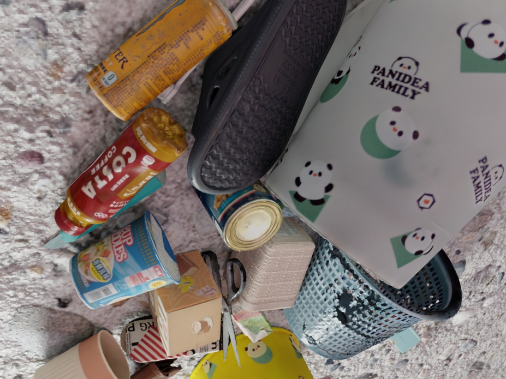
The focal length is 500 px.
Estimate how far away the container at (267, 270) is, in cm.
71.4
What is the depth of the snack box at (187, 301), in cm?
68.5
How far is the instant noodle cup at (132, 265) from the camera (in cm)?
60.8
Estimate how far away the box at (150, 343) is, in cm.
75.8
